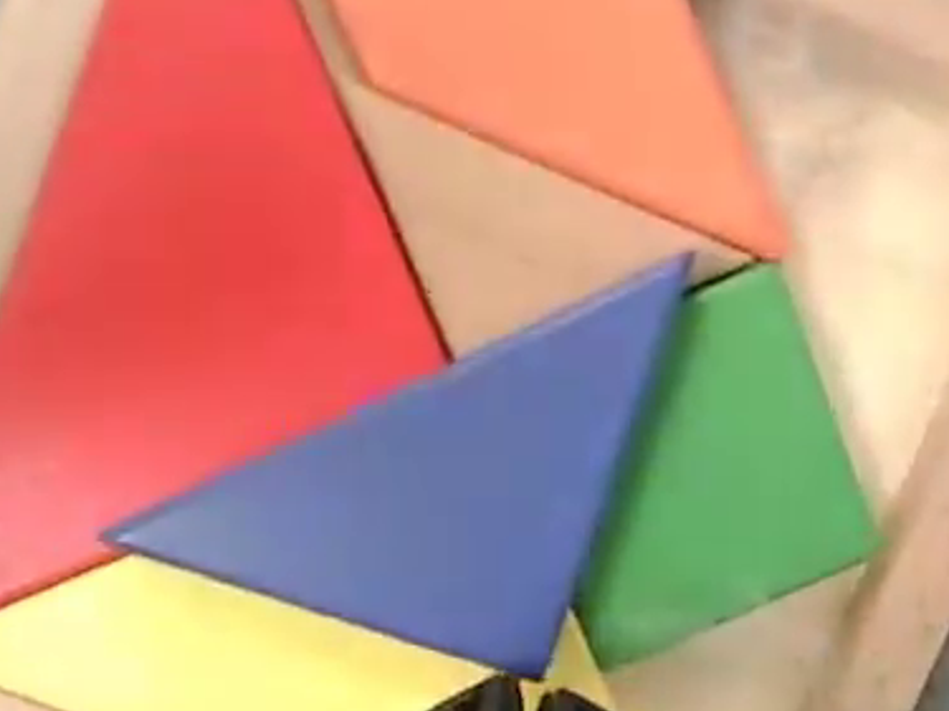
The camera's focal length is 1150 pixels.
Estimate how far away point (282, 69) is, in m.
0.126
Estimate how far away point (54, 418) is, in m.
0.131
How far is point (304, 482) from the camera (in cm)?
12.8
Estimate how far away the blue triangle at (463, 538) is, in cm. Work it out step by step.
True span: about 3.6 cm
Edges: (394, 392), (529, 678)
Apparent span = sqrt((529 - 394)^2 + (678 - 392)^2) = 316 px
Distance = focal length * true span / apparent span = 1150 * 3.6 / 316 = 13.1 cm
